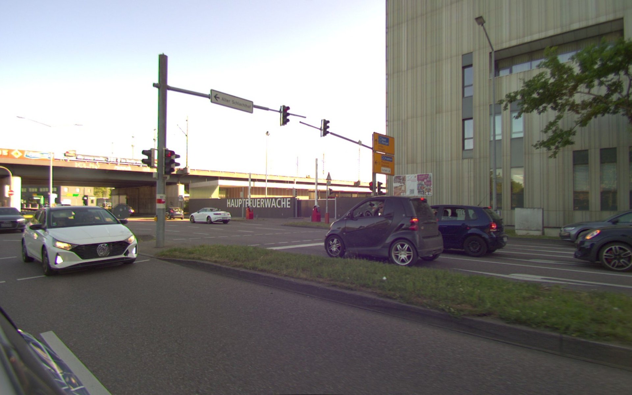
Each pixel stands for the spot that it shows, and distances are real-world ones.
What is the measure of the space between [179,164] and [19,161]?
41369mm

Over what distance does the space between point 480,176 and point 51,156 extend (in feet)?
159

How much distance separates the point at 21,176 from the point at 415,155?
153 feet

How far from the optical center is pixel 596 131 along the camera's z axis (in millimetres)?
19746

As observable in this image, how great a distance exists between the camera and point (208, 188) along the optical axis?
47.8 meters

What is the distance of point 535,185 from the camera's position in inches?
855

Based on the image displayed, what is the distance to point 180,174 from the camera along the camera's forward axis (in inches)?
2047

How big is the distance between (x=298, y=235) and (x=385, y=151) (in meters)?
9.10

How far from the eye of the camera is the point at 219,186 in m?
47.6

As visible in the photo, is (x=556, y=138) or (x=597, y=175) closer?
(x=556, y=138)

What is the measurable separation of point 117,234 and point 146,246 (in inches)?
104

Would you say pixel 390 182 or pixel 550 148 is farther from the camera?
pixel 390 182

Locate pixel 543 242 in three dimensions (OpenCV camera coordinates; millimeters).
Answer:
(9687, 1859, 13656)

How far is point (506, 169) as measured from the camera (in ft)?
74.9

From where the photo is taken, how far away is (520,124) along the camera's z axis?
894 inches

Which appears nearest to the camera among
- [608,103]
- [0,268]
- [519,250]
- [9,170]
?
[0,268]

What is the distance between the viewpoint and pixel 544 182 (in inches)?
843

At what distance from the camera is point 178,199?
52.4m

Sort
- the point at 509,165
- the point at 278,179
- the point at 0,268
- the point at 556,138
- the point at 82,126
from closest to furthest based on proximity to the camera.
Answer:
the point at 0,268, the point at 556,138, the point at 509,165, the point at 82,126, the point at 278,179

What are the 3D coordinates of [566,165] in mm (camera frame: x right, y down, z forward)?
(16097, -1910, 20672)

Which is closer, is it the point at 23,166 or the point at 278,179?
the point at 23,166

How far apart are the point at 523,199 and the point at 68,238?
24719mm

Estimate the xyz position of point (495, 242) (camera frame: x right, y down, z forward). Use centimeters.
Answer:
(491, 118, 872)
